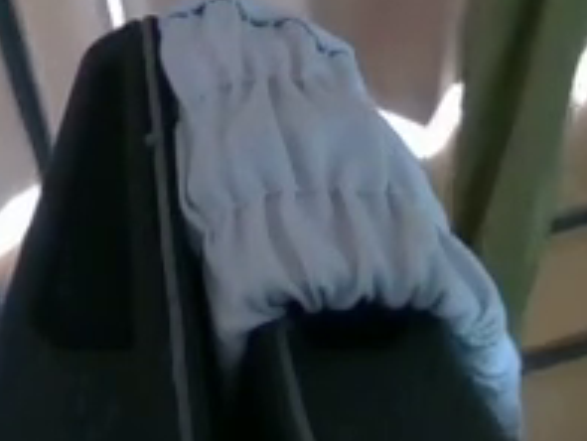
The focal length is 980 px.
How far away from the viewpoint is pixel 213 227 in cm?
10.7

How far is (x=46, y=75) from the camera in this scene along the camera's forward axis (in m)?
1.10

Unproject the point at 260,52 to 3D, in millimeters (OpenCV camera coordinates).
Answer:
(-5, -22, 126)

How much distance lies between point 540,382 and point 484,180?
51.7cm

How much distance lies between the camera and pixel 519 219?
2.452ft

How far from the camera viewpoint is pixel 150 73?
12.4 cm

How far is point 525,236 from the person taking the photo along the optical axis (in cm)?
76.8

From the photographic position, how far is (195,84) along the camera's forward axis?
0.397 feet

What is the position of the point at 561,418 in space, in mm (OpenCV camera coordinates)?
(287, 214, 1179)

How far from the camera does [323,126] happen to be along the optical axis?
118 mm

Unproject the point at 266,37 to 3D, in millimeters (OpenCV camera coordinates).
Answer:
(-4, -25, 129)

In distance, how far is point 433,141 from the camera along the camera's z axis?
55.29 inches

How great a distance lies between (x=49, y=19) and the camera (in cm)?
102.5
